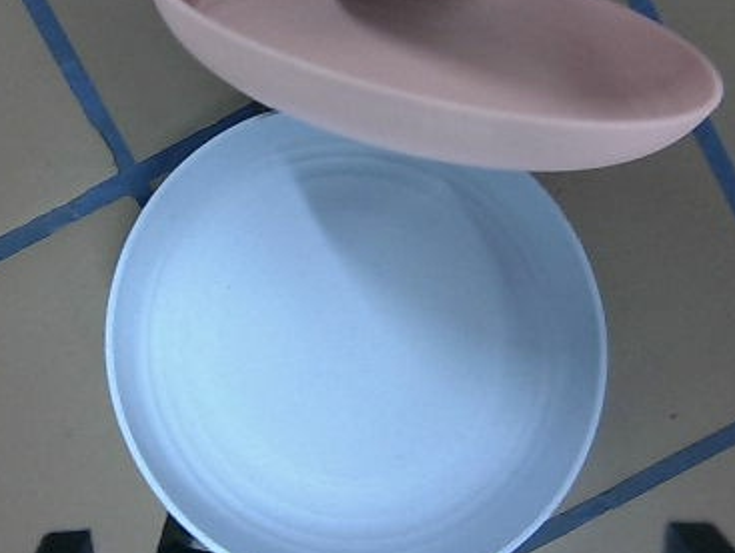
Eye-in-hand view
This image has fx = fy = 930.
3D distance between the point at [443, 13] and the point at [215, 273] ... 14.5 cm
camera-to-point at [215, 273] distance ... 39.9 cm
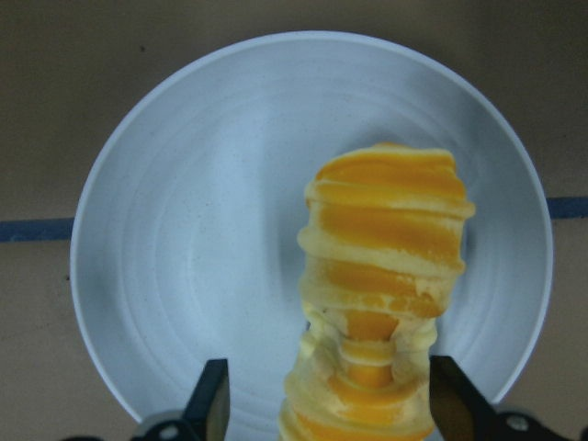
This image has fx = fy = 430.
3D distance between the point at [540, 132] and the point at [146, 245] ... 18.4 cm
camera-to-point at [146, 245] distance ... 19.1 cm
